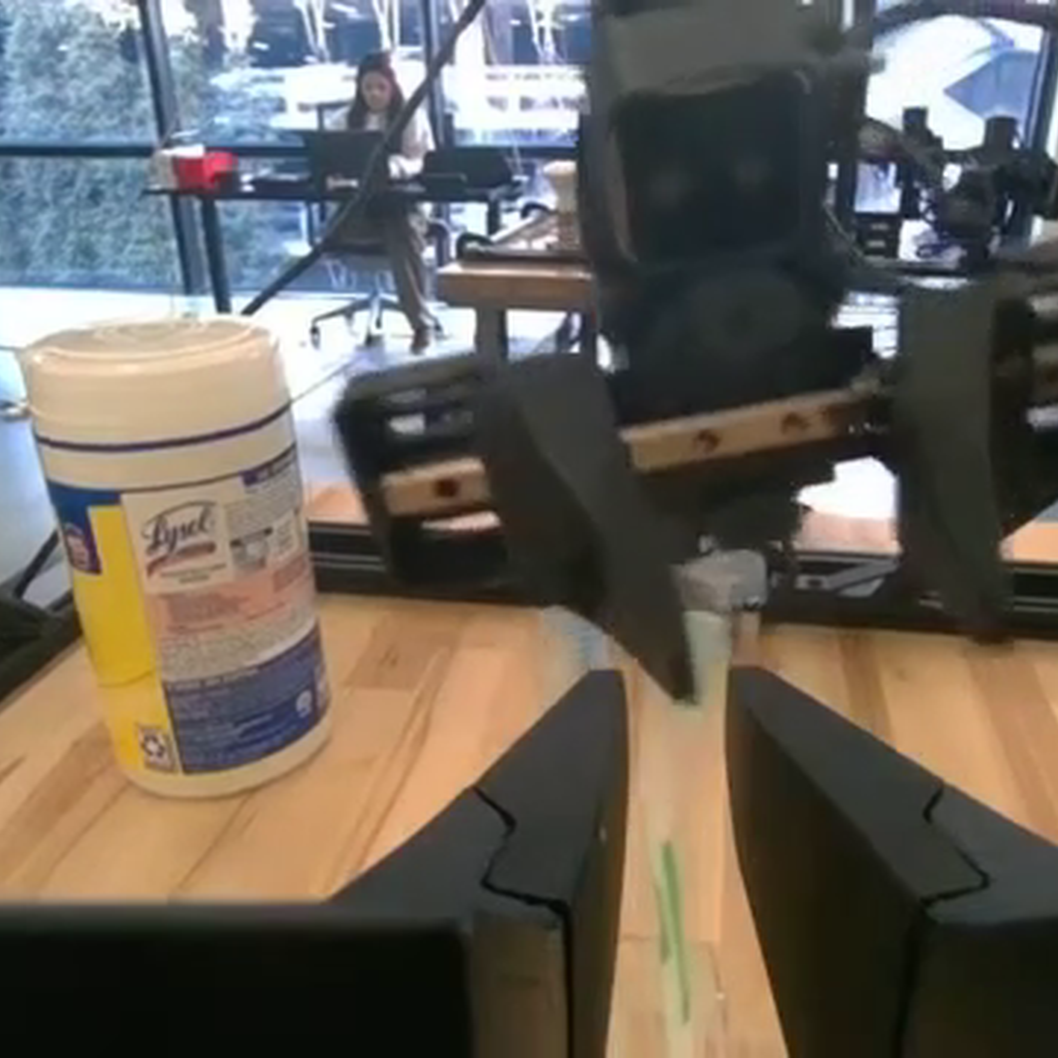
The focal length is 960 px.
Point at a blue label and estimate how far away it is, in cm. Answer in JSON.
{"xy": [248, 709], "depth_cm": 44.9}
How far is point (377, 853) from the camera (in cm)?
42.9
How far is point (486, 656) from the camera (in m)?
0.58
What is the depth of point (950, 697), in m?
0.54
